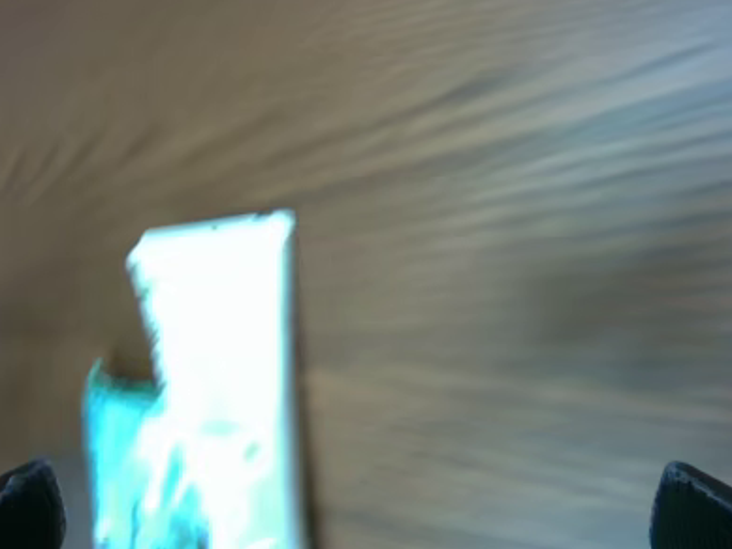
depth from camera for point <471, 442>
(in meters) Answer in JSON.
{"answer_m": 0.262}
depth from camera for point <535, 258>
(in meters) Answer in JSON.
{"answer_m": 0.240}
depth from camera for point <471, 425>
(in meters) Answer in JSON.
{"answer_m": 0.261}
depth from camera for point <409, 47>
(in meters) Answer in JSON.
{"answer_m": 0.253}
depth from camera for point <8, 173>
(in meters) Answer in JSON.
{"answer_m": 0.385}
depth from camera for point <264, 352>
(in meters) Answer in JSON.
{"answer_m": 0.279}
